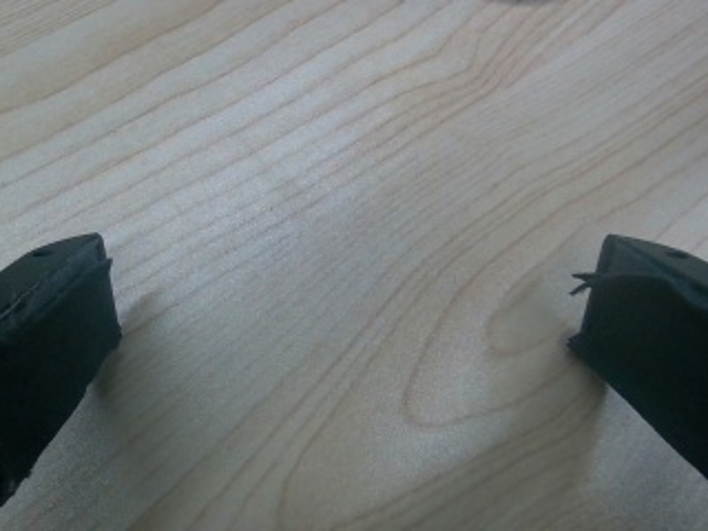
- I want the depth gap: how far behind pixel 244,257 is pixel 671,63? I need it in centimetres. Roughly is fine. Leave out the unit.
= 3
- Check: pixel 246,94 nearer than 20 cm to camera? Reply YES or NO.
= YES
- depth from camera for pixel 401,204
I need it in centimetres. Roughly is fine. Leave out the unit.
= 11
